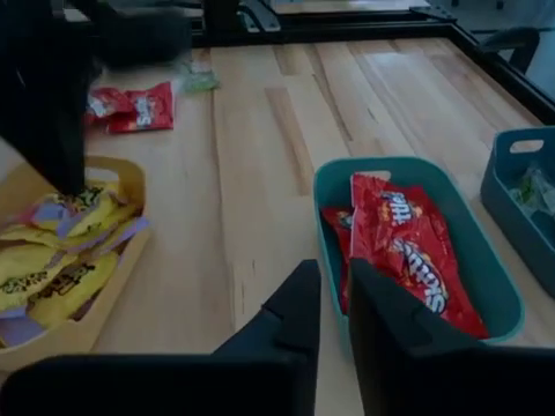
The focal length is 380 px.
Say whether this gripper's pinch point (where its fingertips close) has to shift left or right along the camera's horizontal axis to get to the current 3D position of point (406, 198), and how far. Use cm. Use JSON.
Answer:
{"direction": "right", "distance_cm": 8.7}

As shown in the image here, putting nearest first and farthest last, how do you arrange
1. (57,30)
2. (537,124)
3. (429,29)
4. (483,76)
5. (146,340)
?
(57,30), (146,340), (537,124), (483,76), (429,29)

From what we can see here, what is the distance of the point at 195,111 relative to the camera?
17.51 inches

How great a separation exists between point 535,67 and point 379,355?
297.7cm

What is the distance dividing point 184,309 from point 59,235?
95 millimetres

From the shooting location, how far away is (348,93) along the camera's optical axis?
1.570 ft

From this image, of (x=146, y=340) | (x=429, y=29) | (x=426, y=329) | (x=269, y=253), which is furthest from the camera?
(x=429, y=29)

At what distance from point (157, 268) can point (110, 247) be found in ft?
0.16

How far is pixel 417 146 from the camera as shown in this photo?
40.3cm

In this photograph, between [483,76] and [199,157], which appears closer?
[199,157]

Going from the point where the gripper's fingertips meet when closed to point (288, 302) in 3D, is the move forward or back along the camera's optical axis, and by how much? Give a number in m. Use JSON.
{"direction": "back", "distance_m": 0.033}

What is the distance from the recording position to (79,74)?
210mm

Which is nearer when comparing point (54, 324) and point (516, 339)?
point (54, 324)

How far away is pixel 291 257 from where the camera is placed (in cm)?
30.0

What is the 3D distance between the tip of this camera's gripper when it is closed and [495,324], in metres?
0.17

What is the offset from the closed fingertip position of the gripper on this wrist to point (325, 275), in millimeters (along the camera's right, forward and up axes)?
(23, 175, -32)

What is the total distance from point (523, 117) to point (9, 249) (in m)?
0.53

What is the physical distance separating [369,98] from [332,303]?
0.979ft

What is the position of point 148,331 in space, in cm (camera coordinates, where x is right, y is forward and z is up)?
(-8.7, 25.6, -8.4)

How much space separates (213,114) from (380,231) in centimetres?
26.4

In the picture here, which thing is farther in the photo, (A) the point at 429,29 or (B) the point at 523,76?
(A) the point at 429,29

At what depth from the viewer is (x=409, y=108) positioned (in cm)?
45.6

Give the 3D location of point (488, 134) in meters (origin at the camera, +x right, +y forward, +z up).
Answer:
(0.241, 0.419, 0.084)

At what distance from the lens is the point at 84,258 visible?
0.24 metres

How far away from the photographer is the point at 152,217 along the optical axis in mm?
329

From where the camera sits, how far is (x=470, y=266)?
9.80 inches

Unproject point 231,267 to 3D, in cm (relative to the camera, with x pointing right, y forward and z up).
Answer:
(-3.5, 29.3, -4.6)
